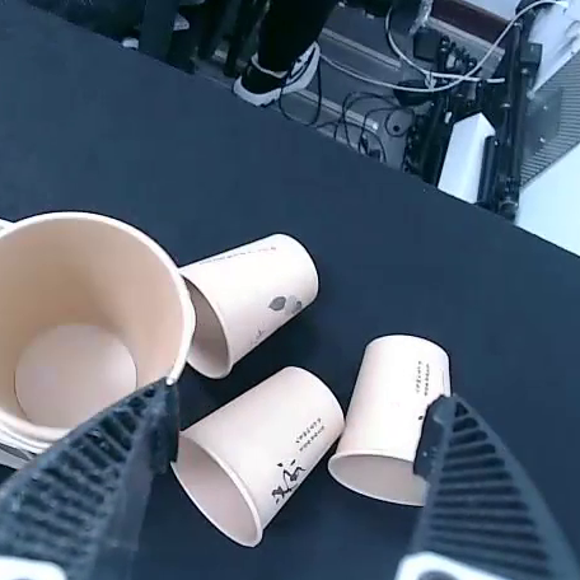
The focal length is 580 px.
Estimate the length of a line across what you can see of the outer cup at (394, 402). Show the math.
Actual size ≈ 10.6 cm
Edges: (372, 496), (411, 336)
Size in the image = √((411 - 372)² + (496 - 336)²) = 165 px
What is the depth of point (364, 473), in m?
0.369
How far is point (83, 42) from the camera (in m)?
0.460
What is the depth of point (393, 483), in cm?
36.9
